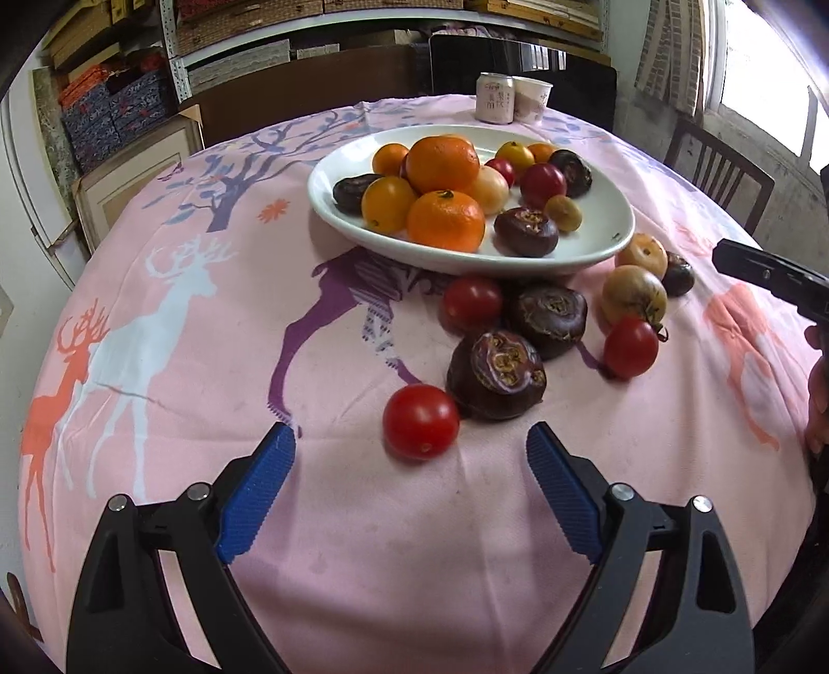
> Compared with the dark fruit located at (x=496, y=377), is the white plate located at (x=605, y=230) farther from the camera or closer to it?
farther
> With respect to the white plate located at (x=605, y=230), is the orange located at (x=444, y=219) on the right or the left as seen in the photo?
left
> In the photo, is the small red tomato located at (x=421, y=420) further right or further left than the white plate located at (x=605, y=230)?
left
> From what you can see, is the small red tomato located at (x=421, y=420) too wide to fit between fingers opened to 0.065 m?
no
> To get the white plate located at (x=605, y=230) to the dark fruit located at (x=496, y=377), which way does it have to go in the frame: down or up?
down
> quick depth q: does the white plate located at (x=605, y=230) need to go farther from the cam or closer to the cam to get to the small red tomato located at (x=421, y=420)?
closer
